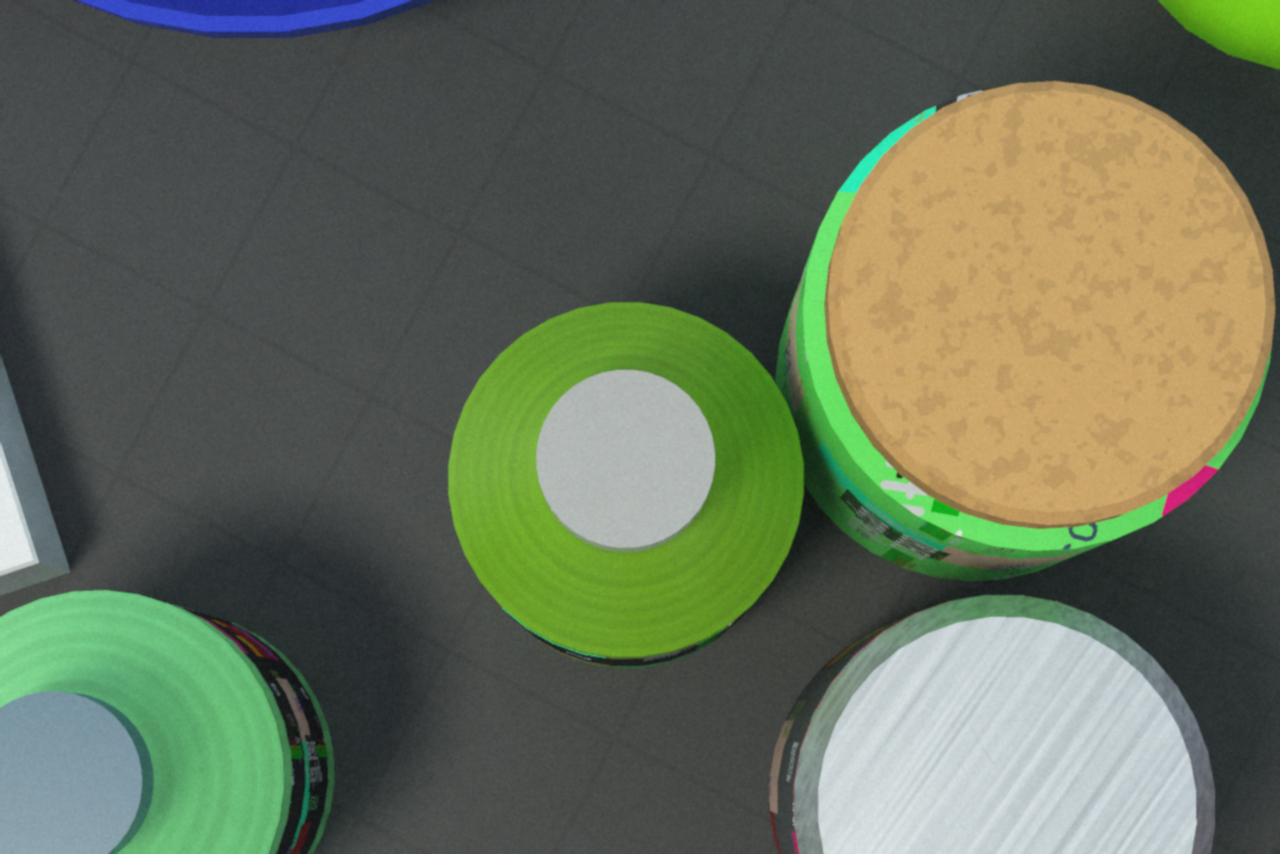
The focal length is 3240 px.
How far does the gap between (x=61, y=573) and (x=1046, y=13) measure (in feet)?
0.78

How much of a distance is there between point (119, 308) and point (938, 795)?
219mm

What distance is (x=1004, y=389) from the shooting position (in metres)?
0.55

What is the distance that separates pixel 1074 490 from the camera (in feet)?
1.78

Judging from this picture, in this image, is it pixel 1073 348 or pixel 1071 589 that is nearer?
pixel 1073 348

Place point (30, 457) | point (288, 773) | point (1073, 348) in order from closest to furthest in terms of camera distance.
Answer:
1. point (1073, 348)
2. point (288, 773)
3. point (30, 457)

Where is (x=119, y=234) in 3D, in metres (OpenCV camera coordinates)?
(-0.110, -0.041, 0.684)

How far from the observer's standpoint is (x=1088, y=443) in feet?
1.79

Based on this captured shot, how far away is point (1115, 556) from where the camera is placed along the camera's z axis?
2.223ft

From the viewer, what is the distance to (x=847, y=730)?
56.4cm

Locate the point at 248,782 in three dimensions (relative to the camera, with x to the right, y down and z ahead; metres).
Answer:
(-0.069, 0.062, 0.567)

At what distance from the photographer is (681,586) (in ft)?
1.86

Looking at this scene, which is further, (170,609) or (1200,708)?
(1200,708)

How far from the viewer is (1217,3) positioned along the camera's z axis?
63.7cm

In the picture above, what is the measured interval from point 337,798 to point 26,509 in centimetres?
8.9

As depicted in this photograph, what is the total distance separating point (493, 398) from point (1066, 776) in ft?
0.40

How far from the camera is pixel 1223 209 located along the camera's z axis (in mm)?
548

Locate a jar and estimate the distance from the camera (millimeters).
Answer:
(1025,331), 546 millimeters
